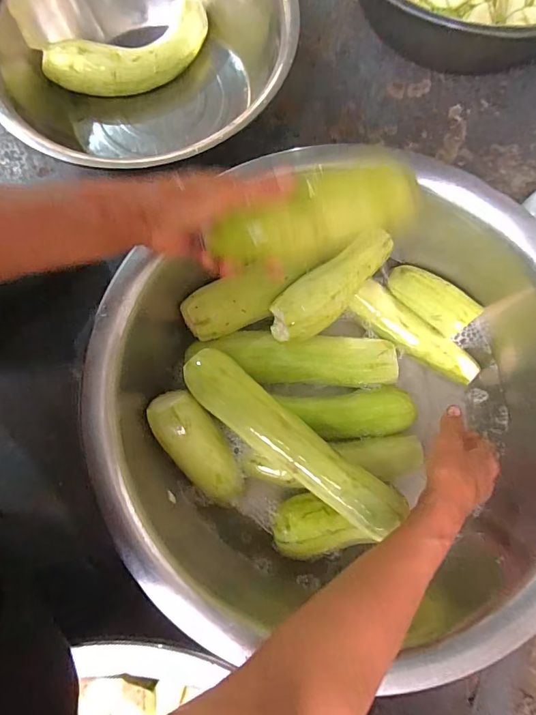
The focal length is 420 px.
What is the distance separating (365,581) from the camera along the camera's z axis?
326mm

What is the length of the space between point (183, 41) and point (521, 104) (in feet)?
1.70

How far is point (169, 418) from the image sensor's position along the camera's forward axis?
45.5 centimetres

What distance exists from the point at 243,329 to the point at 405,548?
31.1cm

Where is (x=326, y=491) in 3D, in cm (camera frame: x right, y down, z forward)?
(6.3, 14.4, 44.7)

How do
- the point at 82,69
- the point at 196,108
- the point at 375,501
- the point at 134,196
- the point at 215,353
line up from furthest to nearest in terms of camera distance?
1. the point at 196,108
2. the point at 82,69
3. the point at 215,353
4. the point at 375,501
5. the point at 134,196

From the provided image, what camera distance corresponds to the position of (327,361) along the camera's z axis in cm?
51.1

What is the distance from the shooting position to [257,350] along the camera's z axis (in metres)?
0.51

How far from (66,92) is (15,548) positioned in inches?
25.72

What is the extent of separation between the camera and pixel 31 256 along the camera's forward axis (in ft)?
1.02

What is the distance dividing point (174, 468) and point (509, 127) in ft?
2.24

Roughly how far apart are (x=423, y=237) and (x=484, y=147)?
238mm

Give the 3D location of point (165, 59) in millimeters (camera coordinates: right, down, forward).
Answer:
(-152, -443, 619)

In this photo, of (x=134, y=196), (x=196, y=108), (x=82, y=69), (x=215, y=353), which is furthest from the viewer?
(x=196, y=108)

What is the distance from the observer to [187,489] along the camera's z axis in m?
0.49

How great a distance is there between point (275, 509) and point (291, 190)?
1.148ft

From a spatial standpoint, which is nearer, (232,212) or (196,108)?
(232,212)

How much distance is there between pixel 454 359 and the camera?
52.1 centimetres

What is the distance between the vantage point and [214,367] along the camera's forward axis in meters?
0.46

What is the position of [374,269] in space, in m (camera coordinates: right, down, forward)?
(0.125, -0.103, 0.490)

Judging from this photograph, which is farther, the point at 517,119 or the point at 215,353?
the point at 517,119

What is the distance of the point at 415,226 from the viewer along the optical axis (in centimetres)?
49.7
